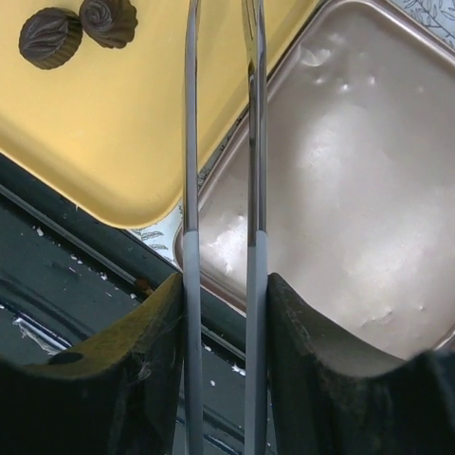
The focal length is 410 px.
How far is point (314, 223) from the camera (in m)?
0.246
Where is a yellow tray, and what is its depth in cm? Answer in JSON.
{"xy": [82, 118], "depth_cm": 23.8}
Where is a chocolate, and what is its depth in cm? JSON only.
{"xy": [48, 42], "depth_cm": 21.4}
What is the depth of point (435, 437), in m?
0.032
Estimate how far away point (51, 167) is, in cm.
24.4
